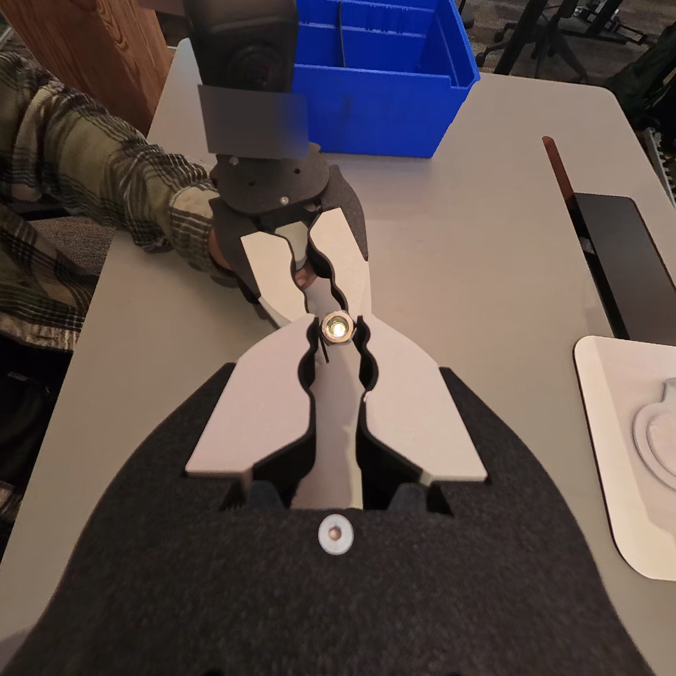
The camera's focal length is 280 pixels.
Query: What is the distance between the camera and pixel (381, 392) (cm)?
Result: about 8.4 cm
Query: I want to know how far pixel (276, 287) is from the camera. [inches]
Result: about 6.7 in
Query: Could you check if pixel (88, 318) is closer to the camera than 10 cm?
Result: no
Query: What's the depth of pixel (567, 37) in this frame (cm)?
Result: about 206.0 cm
